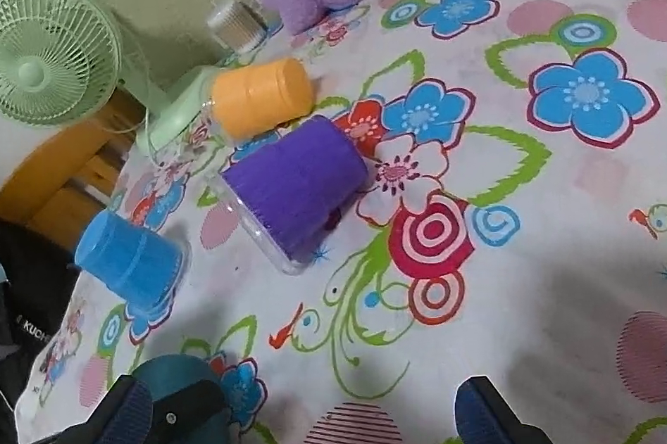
How far does the orange cup at <253, 99> extend at its longest? Measure in mm.
Answer:
89
What is the Euclidean distance between the purple cup at <288, 188> and the blue cup at <139, 264>? Measure in mm.
Answer:
158
Say which is more distant from the camera: the purple cup at <288, 188> or the blue cup at <139, 264>.
Answer:
blue cup
